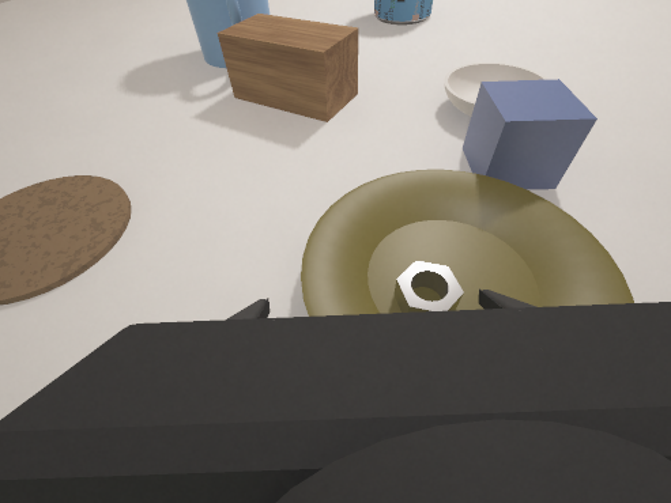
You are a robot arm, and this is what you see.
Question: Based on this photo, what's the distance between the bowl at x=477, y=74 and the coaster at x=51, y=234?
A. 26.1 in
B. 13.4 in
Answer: B

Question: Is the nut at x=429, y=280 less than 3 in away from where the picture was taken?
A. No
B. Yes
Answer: A

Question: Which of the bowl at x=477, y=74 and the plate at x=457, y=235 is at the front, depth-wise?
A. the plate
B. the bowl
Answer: A

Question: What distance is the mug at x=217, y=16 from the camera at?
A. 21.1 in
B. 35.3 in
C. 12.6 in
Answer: C

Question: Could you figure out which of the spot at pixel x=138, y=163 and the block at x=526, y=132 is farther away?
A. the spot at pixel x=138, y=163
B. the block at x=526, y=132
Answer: A

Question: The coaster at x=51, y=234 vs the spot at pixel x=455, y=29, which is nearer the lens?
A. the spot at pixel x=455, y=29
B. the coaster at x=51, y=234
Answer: B

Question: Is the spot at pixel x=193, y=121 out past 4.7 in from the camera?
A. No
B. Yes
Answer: B

